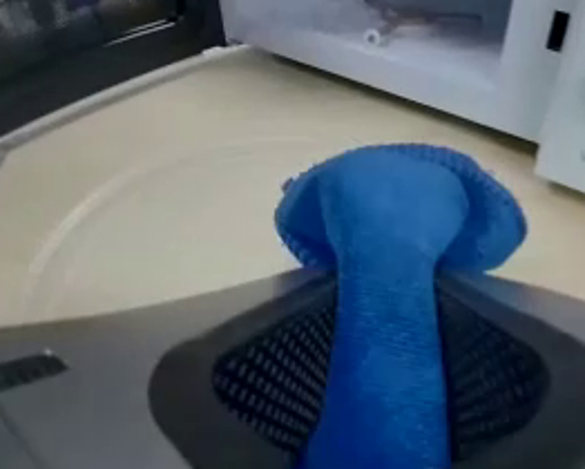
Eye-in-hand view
Prompt: Please tell me the depth of the surface at (211, 255) as seen from the camera. In inches, please.
Response: 7.8 inches

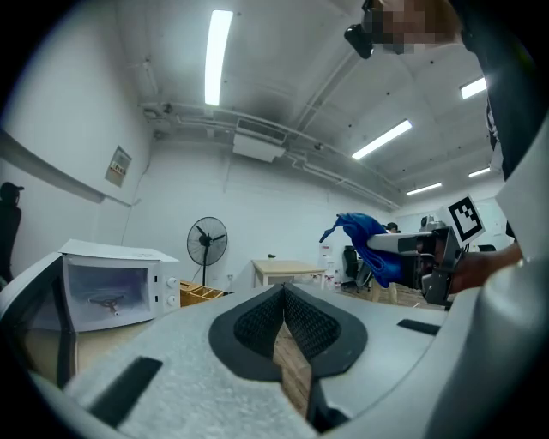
Prompt: Please tell me the depth of the surface at (268, 203) as seen from the camera. In inches, please.
Response: 107.8 inches

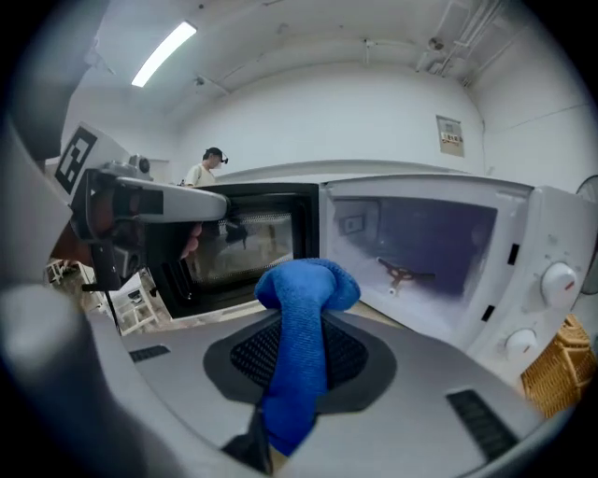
Prompt: Please tell me the depth of the surface at (285, 223) as seen from the camera. In inches, please.
Response: 11.6 inches

